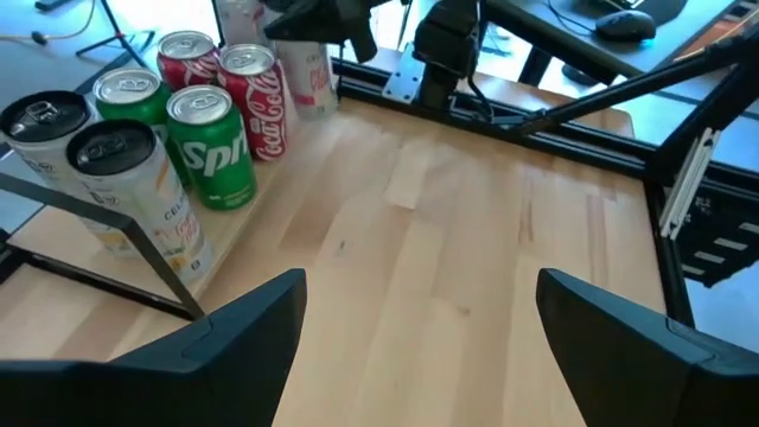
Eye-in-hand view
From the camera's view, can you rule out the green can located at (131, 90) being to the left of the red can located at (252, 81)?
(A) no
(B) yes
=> (A)
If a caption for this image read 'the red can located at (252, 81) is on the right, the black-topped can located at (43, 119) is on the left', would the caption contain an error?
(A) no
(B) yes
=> (A)
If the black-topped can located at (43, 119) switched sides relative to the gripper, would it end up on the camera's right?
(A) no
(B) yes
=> (B)
